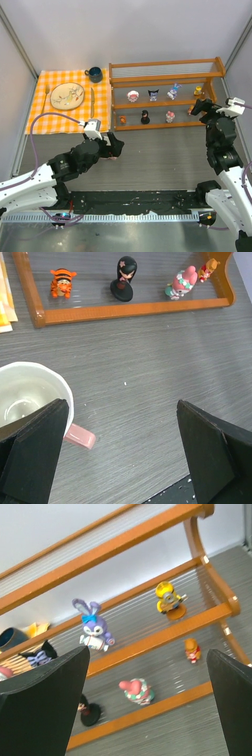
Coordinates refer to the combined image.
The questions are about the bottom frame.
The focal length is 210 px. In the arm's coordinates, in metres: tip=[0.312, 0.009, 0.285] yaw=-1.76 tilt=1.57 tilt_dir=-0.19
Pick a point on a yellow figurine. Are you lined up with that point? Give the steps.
Yellow figurine: at (167, 597)
Where the gripper would land if lowered straight down: (211, 735)
Gap right in the image: about -0.003 m
Gap up in the image: about 0.133 m
Image right, in the arm's axes = (cos(yaw), sin(yaw)) = (cos(-1.76), sin(-1.76)) = (-0.188, -0.982)
Image up, in the arm's axes = (-sin(yaw), cos(yaw)) = (0.982, -0.188)
Move = gap right * image right + gap up * image up = -0.003 * (-0.188, -0.982) + 0.133 * (0.982, -0.188) = (0.131, -0.022) m
Target = tip + move = (0.312, 0.009) + (0.131, -0.022) = (0.443, -0.013) m
Length of the move = sqrt(0.131^2 + (-0.022)^2) = 0.133 m
Lined up (within 0.02 m)? 0.133 >= 0.02, so no
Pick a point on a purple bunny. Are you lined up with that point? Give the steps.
Purple bunny: at (92, 629)
Where the gripper would land if lowered straight down: (211, 735)
Gap right in the image: about -0.117 m
Gap up in the image: about 0.109 m
Image right, in the arm's axes = (cos(yaw), sin(yaw)) = (cos(-1.76), sin(-1.76)) = (-0.188, -0.982)
Image up, in the arm's axes = (-sin(yaw), cos(yaw)) = (0.982, -0.188)
Move = gap right * image right + gap up * image up = -0.117 * (-0.188, -0.982) + 0.109 * (0.982, -0.188) = (0.129, 0.094) m
Target = tip + move = (0.312, 0.009) + (0.129, 0.094) = (0.441, 0.103) m
Length of the move = sqrt(0.129^2 + 0.094^2) = 0.160 m
Lined up (within 0.02 m)? 0.160 >= 0.02, so no
